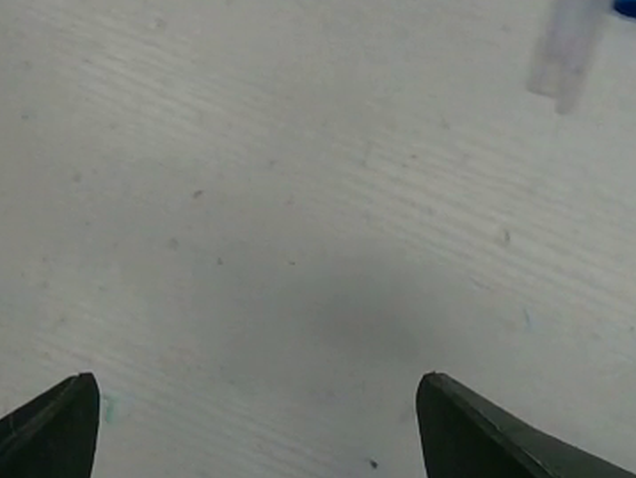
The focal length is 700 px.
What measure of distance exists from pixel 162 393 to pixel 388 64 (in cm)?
13.4

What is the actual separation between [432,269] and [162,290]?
0.091m

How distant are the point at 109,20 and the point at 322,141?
0.086 metres

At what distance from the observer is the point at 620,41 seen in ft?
0.741

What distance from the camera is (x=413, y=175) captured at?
0.231 meters

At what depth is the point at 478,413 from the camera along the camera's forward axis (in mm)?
116

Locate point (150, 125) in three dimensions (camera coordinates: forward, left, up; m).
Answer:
(0.239, 0.058, 0.039)

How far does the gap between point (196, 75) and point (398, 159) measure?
0.074 metres

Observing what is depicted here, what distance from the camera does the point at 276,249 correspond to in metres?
0.234

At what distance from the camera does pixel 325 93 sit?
0.767 feet

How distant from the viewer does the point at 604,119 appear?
22.6 cm

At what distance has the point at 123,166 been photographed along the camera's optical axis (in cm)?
23.9

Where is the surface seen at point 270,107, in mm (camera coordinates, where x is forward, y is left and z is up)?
(235, 16, 44)

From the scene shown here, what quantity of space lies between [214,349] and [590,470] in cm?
16.0

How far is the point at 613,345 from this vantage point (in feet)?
0.737

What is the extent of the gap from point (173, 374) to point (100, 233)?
55 millimetres

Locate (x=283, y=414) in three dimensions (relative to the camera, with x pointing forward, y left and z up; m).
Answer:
(0.234, 0.012, -0.059)

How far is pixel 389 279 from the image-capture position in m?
0.231
